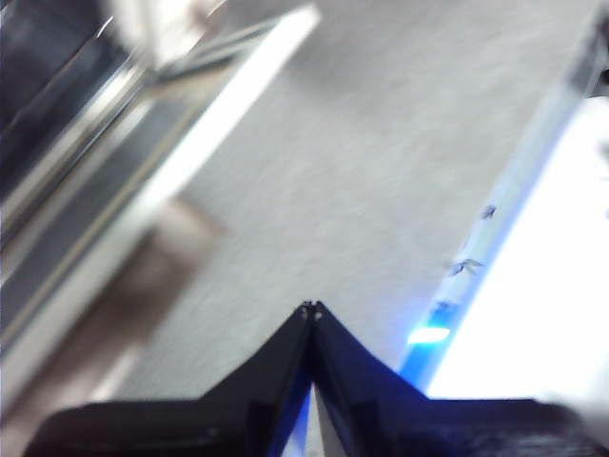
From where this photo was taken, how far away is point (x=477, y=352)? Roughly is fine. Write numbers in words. Thirty-six centimetres.
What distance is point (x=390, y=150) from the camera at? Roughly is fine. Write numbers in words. Thirty-eight centimetres.
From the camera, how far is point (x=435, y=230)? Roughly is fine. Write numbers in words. Thirty-seven centimetres.
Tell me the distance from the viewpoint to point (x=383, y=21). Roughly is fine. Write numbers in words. Forty centimetres.
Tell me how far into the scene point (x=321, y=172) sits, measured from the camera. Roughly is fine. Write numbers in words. Thirty-six centimetres.
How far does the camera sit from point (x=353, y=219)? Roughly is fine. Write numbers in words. Thirty-six centimetres.
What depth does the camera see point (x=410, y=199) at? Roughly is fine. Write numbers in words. Thirty-seven centimetres.
